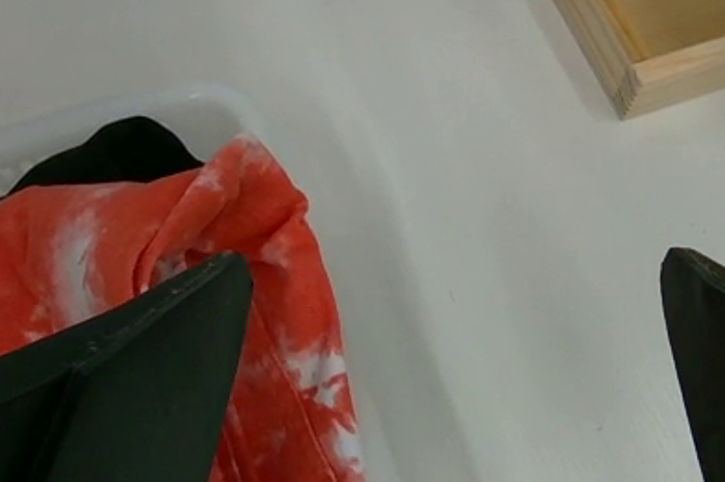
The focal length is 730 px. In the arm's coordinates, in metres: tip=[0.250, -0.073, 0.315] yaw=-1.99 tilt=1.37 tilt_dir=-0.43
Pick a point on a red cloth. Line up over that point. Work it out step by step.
Red cloth: at (45, 259)
Spot straight below the gripper: (434, 460)
Error right in the picture ≈ -0.156 m
Error up in the picture ≈ 0.050 m
Picture right, in the arm's axes = (cos(yaw), sin(yaw)) = (cos(-1.99), sin(-1.99)) = (-0.407, -0.913)
Picture up, in the arm's axes = (-sin(yaw), cos(yaw)) = (0.913, -0.407)
Move = error right × picture right + error up × picture up = -0.156 × (-0.407, -0.913) + 0.050 × (0.913, -0.407) = (0.109, 0.122) m
New position = tip + move = (0.250, -0.073) + (0.109, 0.122) = (0.359, 0.049) m
Length of the move = √(0.109² + 0.122²) = 0.164 m
Lined up already (within 0.02 m)? 0.164 ≥ 0.02, so no
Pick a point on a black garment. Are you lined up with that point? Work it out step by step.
Black garment: at (135, 148)
Spot straight below the gripper: (434, 460)
Error right in the picture ≈ -0.150 m
Error up in the picture ≈ 0.125 m
Picture right, in the arm's axes = (cos(yaw), sin(yaw)) = (cos(-1.99), sin(-1.99)) = (-0.407, -0.913)
Picture up, in the arm's axes = (-sin(yaw), cos(yaw)) = (0.913, -0.407)
Move = error right × picture right + error up × picture up = -0.150 × (-0.407, -0.913) + 0.125 × (0.913, -0.407) = (0.175, 0.086) m
New position = tip + move = (0.250, -0.073) + (0.175, 0.086) = (0.425, 0.013) m
Length of the move = √(0.175² + 0.086²) = 0.195 m
Lined up (within 0.02 m)? 0.195 ≥ 0.02, so no
